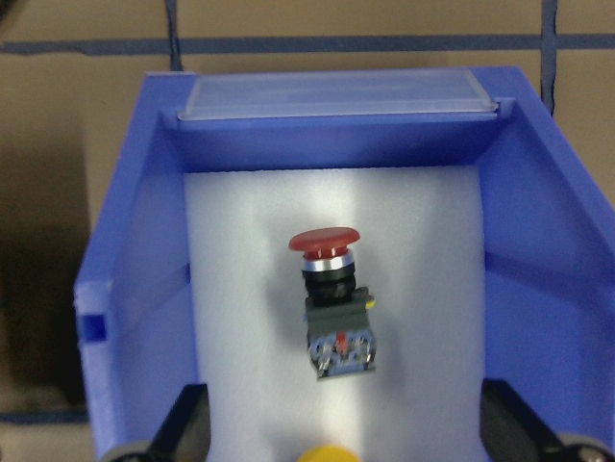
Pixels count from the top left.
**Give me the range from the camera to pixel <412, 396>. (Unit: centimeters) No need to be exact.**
Approximately 27cm.

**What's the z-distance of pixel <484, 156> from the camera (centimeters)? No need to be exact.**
The camera is 25cm from pixel <484, 156>.

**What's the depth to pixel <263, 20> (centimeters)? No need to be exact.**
Close to 28cm.

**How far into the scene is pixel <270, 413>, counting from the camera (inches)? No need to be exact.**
I'd say 11in.

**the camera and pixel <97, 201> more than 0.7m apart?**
no

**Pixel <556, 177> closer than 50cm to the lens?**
yes

